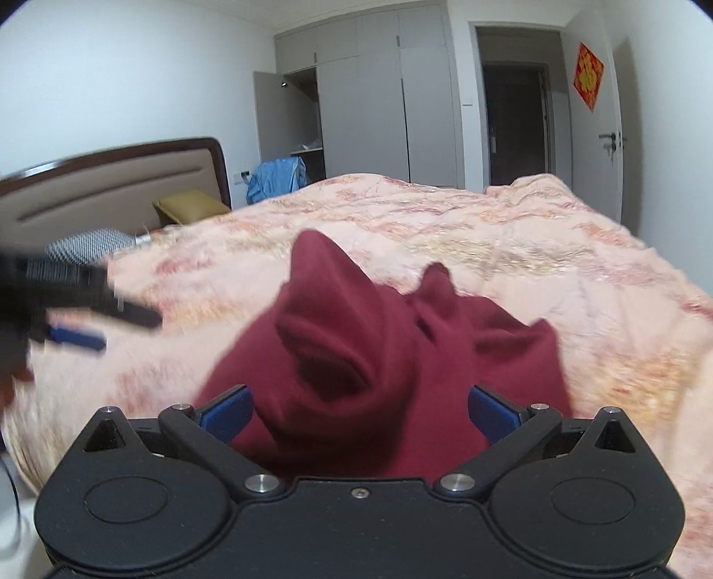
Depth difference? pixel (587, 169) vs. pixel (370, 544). 6.4 feet.
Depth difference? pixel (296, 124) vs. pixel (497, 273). 9.0 feet.
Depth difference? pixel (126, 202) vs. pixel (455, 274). 3.2 feet.
